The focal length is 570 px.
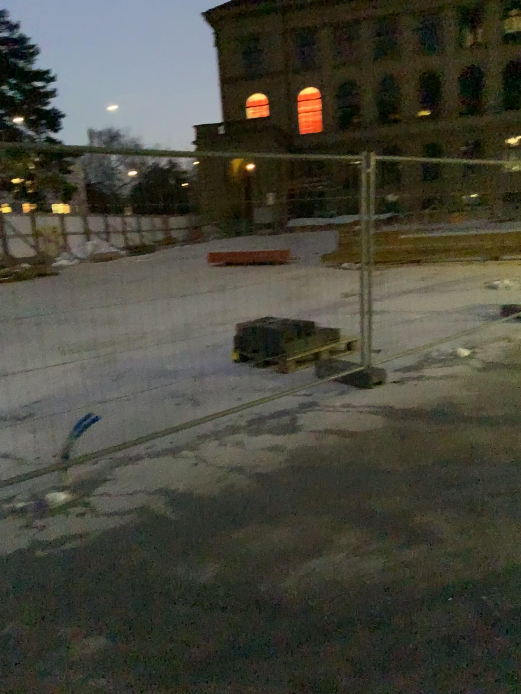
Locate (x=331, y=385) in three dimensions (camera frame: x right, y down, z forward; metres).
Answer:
(0.59, 0.38, 4.75)

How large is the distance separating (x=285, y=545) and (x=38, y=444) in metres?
2.10

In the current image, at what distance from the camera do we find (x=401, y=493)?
311 centimetres

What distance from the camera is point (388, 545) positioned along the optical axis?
8.65ft

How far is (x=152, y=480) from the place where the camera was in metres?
3.39

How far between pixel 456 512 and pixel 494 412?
1.55m

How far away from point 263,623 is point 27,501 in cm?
166

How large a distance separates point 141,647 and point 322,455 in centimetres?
180

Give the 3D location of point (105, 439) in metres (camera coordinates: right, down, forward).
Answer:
(-1.06, 0.69, 3.95)

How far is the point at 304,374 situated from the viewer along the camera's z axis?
180 inches

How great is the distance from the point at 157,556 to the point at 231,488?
696 millimetres

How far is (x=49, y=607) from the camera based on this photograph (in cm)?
233

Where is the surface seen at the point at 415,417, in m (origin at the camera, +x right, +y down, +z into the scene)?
(1.14, 0.57, 4.21)

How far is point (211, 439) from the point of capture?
12.9ft

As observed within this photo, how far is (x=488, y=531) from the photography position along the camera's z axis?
2711 mm

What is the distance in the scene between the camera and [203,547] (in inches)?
106

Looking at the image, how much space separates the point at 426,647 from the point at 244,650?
25.2 inches

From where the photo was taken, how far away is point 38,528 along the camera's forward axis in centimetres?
291
